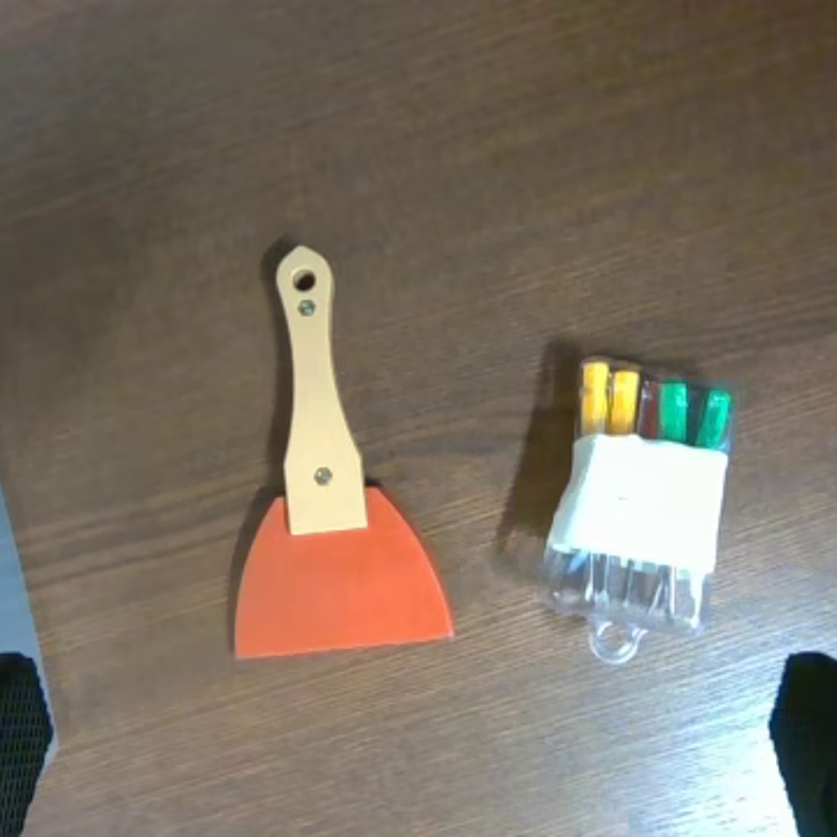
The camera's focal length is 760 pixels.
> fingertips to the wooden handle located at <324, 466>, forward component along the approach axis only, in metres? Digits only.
0.223
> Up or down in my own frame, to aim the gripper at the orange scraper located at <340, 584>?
down
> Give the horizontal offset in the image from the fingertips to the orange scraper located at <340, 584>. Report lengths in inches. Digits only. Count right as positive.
-1.1
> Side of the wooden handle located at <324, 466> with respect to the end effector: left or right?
left
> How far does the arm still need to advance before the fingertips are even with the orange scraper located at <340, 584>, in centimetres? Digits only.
20.3
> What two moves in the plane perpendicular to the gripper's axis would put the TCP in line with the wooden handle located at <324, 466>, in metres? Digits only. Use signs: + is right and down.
(-0.034, 0.088)
